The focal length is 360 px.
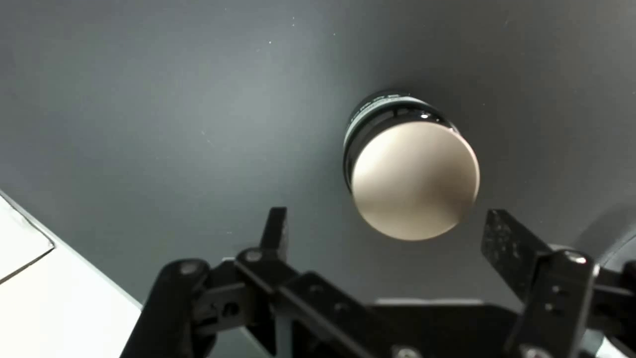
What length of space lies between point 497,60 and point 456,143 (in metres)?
0.13

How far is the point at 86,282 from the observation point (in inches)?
13.60

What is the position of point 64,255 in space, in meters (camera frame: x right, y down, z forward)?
(-0.236, 0.069, 0.337)

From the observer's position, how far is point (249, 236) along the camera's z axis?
12.41 inches

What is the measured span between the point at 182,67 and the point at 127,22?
0.05 metres

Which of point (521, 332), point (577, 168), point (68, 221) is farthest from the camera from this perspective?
point (68, 221)

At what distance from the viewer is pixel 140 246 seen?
1.073 ft

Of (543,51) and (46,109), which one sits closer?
(543,51)

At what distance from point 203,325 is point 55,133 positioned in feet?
0.90

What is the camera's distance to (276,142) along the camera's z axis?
0.936 ft

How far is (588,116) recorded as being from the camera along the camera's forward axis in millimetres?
260

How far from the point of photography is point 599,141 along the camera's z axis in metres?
0.26

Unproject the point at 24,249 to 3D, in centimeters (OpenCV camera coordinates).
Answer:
(-27.4, 6.4, 33.9)

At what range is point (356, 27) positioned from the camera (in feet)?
0.83

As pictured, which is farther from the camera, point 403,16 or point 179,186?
point 179,186

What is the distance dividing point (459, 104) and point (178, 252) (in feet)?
0.87

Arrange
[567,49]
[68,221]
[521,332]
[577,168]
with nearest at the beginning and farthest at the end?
[521,332], [567,49], [577,168], [68,221]

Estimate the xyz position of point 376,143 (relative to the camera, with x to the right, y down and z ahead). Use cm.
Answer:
(2.6, -1.7, 16.7)

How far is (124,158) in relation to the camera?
30.0 cm

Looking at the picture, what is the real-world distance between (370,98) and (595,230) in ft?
0.68

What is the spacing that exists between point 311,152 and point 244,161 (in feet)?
0.18

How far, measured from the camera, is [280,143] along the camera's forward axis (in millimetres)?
285

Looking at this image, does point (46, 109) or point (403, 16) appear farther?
point (46, 109)
